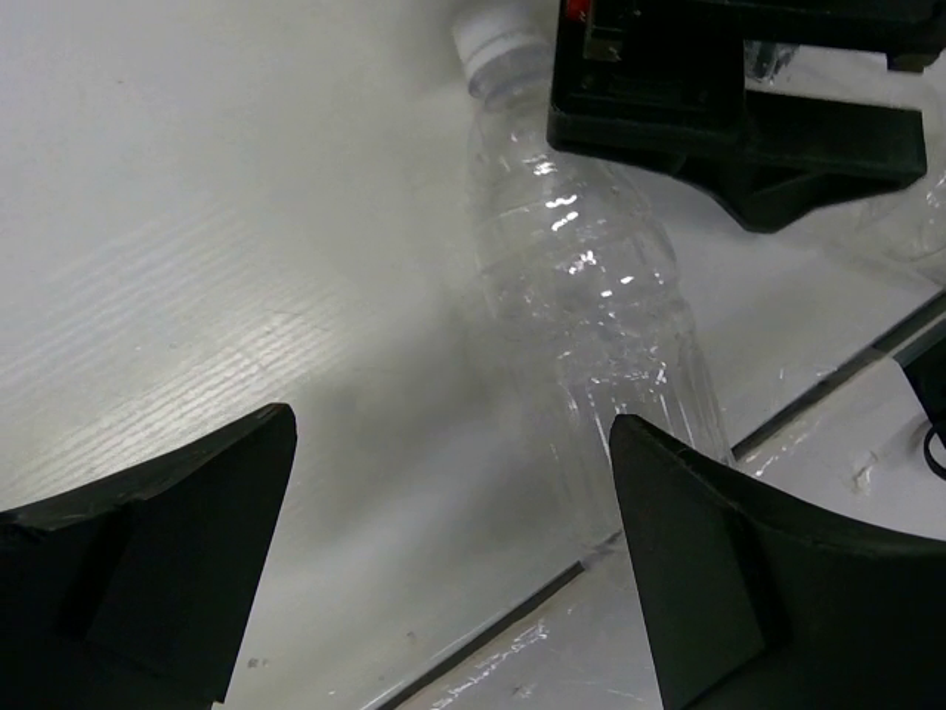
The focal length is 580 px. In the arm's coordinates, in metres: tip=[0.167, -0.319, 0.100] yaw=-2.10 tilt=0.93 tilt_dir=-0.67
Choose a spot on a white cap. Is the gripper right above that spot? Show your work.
White cap: at (497, 28)
Where the gripper would land: (419, 409)
Gap right in the picture ≈ 0.021 m
Gap up in the picture ≈ 0.131 m
Picture right, in the arm's axes = (cos(yaw), sin(yaw)) = (cos(-2.10), sin(-2.10)) = (-0.505, -0.863)
Picture up, in the arm's axes = (-sin(yaw), cos(yaw)) = (0.863, -0.505)
Move = gap right × picture right + gap up × picture up = 0.021 × (-0.505, -0.863) + 0.131 × (0.863, -0.505) = (0.102, -0.084) m
Goal = tip + move = (0.167, -0.319) + (0.102, -0.084) = (0.269, -0.403) m
Distance to move = √(0.102² + (-0.084)²) = 0.132 m
Lined up (within 0.02 m)? 0.132 ≥ 0.02, so no
